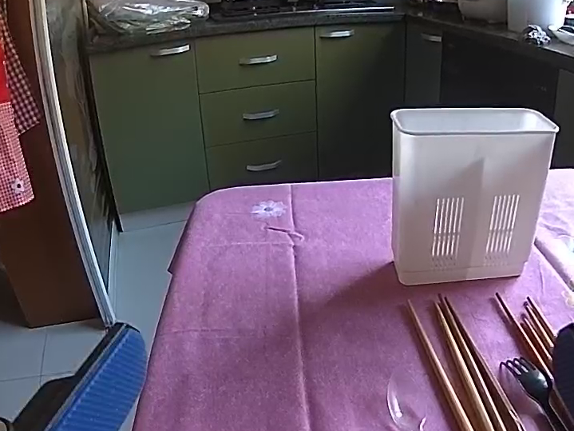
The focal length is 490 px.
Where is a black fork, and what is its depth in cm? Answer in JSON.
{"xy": [552, 429], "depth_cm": 30.5}
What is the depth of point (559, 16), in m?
1.437
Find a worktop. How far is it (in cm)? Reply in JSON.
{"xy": [273, 373], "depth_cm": 36.7}
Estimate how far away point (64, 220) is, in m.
1.209
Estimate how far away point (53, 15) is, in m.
1.176
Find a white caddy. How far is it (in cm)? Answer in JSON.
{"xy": [473, 197], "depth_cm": 42.3}
